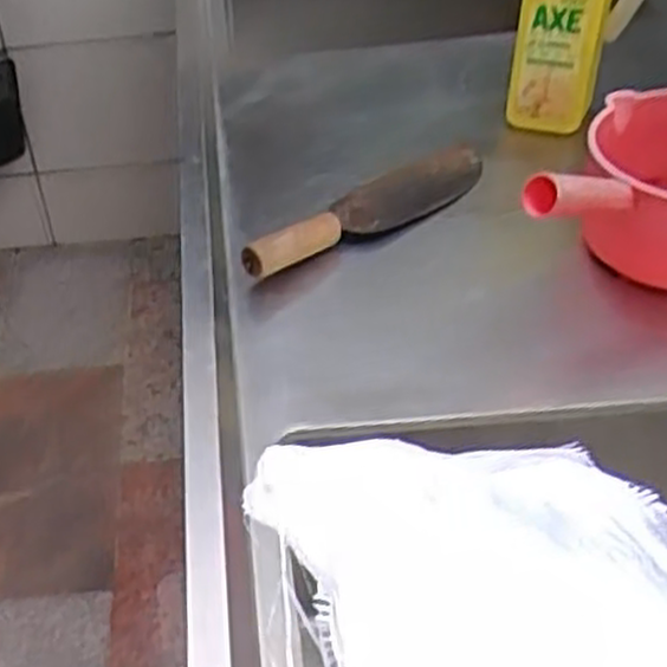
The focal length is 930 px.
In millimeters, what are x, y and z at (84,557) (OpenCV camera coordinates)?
(-440, 396, 1584)

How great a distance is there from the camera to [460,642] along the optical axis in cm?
44.0

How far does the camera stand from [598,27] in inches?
42.62

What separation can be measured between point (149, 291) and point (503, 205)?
1.372 metres

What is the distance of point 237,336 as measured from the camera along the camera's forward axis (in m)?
0.877

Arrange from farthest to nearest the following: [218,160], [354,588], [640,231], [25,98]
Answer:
[25,98], [218,160], [640,231], [354,588]

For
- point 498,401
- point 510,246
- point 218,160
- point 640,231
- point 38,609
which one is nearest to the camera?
point 498,401

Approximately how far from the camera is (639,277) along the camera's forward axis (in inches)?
36.31

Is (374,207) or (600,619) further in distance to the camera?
(374,207)

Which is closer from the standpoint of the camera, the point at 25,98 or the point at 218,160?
the point at 218,160

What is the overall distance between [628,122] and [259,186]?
1.295ft

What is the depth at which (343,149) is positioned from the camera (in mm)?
1151

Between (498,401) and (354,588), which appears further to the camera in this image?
(498,401)

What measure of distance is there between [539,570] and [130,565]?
122.7 cm

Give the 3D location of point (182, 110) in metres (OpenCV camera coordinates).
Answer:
(-0.197, -0.287, 1.220)

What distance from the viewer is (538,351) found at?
33.53 inches

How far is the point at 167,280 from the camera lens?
7.516 ft

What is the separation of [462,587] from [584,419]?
38.6 cm

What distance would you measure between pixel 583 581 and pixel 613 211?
480 millimetres

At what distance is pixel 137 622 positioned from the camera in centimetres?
149.5

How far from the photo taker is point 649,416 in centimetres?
82.7

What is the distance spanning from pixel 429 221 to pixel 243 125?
0.314 m

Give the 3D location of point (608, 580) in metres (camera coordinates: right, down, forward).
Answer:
(0.132, 0.120, 0.463)
